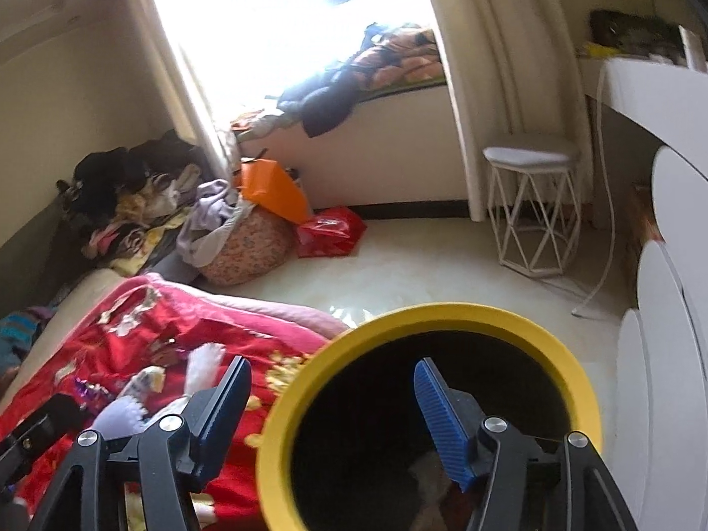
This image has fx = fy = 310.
Input: How distant is the orange bag @ [276, 189] from the patterned laundry basket @ [246, 244]?
Output: around 0.32 metres
Input: Let's figure out how wide the red bag @ [331, 231] is.
Output: around 0.36 metres
Input: In this picture, how far from the camera is the orange bag @ [276, 189]?
Output: around 1.51 metres
